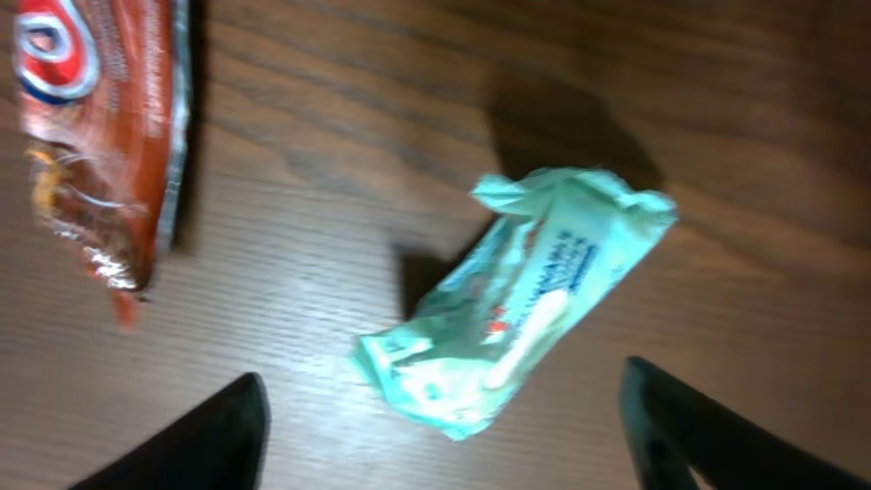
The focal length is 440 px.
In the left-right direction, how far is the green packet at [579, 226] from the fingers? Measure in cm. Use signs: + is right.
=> 4.5
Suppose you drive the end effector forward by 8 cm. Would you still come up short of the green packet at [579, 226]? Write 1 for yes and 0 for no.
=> 0
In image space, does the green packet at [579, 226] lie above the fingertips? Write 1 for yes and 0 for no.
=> 1
